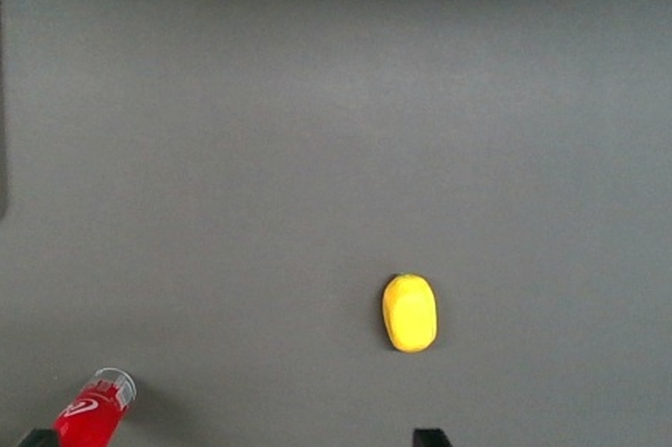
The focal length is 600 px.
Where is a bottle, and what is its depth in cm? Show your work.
Position in the image: (85, 424)
Edges: (69, 406), (109, 440)
Size in the image = √((109 - 69)² + (440 - 406)²) = 52 px
Actual size ≈ 4.8 cm
Depth = focal length · actual size / size in the image = 600 · 4.8 / 52 = 55.4 cm
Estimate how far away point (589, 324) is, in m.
0.633
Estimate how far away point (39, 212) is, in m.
0.620
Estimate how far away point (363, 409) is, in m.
0.648
